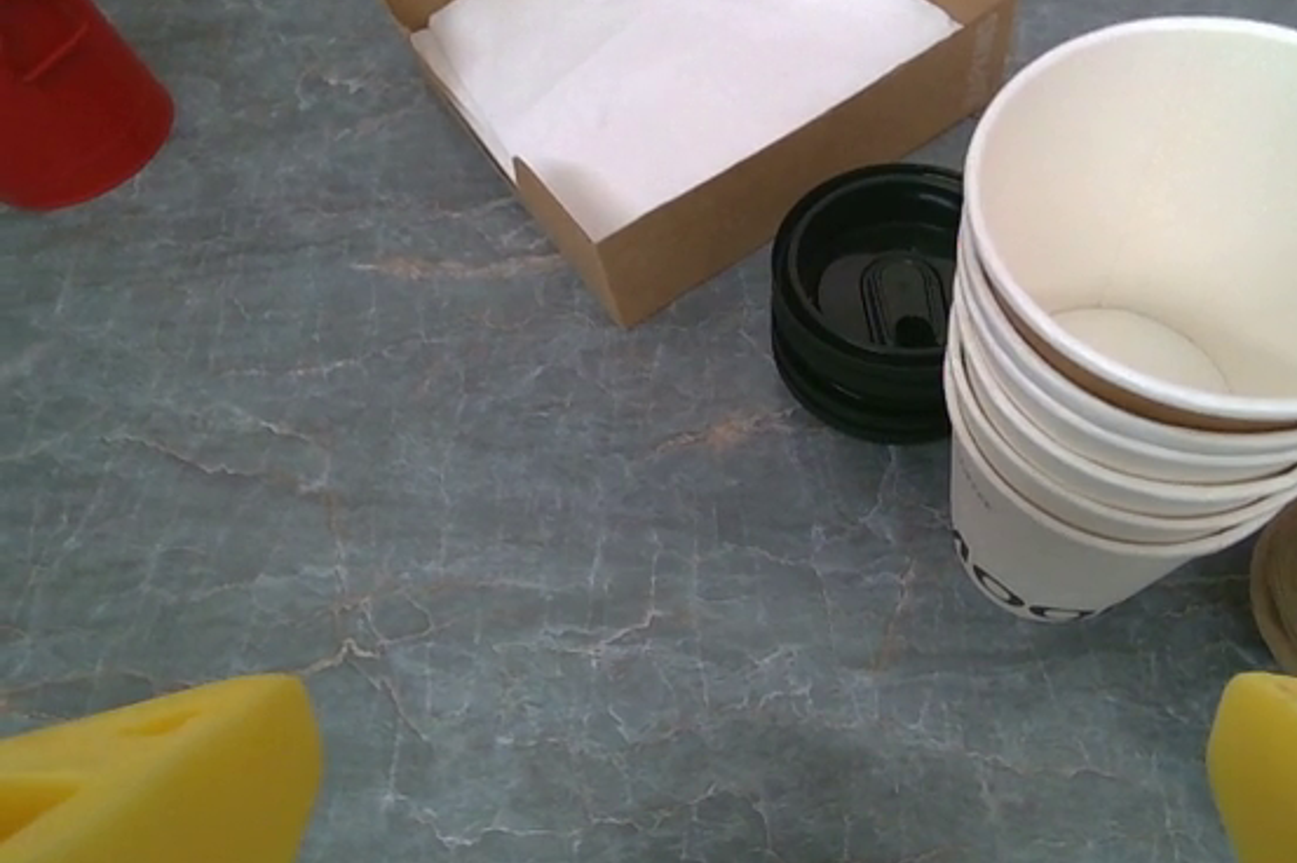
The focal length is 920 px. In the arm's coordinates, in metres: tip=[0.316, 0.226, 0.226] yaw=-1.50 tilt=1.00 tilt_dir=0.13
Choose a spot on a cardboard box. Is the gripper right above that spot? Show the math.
Cardboard box: pixel (700, 233)
Spot straight below the gripper: (827, 850)
Gap right in the picture ≈ -0.039 m
Gap up in the picture ≈ 0.208 m
Picture right, in the arm's axes = (cos(yaw), sin(yaw)) = (cos(-1.50), sin(-1.50)) = (0.071, -0.997)
Picture up, in the arm's axes = (-sin(yaw), cos(yaw)) = (0.997, 0.071)
Move = gap right × picture right + gap up × picture up = -0.039 × (0.071, -0.997) + 0.208 × (0.997, 0.071) = (0.205, 0.054) m
Target = tip + move = (0.316, 0.226) + (0.205, 0.054) = (0.521, 0.280) m
Distance to move = √(0.205² + 0.054²) = 0.212 m
Lined up (within 0.02 m)? 0.212 ≥ 0.02, so no
